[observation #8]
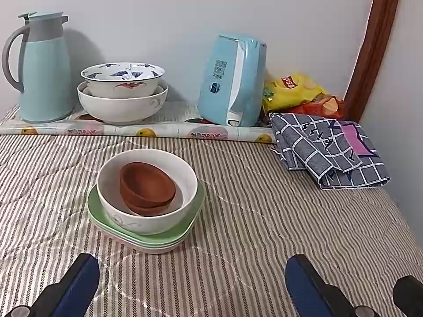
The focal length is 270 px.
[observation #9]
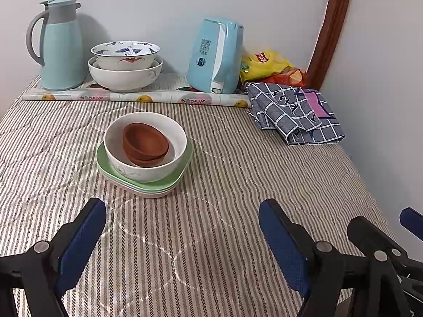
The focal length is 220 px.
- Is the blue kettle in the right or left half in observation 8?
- left
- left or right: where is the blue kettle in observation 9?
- left
